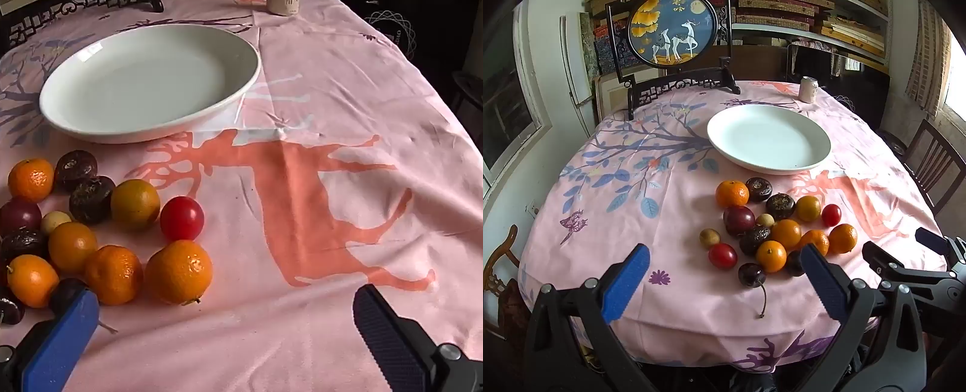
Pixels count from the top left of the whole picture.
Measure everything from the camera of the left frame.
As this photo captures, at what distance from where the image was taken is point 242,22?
46.4 centimetres

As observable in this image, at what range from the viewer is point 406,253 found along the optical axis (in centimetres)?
20.3

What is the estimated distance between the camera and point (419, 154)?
0.892 feet

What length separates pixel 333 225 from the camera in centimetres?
22.1

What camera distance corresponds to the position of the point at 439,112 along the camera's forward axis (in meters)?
0.312

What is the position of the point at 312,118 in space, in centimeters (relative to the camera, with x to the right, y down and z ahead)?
(7.3, -7.9, 30.1)

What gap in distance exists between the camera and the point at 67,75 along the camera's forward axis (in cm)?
32.4

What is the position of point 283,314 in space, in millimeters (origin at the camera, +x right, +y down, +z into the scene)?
(26, 72, 175)

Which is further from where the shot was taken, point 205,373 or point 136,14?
point 136,14

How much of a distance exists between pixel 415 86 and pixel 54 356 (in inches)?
17.56

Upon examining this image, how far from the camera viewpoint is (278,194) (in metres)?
0.238

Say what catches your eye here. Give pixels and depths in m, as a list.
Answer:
- mandarin (178, 271): 0.166 m
- tablecloth (331, 200): 0.235 m

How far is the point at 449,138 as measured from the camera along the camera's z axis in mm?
282

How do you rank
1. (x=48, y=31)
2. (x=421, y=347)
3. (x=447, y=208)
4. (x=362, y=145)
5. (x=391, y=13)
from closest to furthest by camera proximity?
(x=421, y=347) → (x=447, y=208) → (x=362, y=145) → (x=48, y=31) → (x=391, y=13)

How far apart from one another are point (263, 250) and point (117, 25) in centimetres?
51.6

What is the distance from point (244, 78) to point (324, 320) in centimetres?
24.6

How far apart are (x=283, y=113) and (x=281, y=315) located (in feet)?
0.671

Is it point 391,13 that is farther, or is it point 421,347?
point 391,13
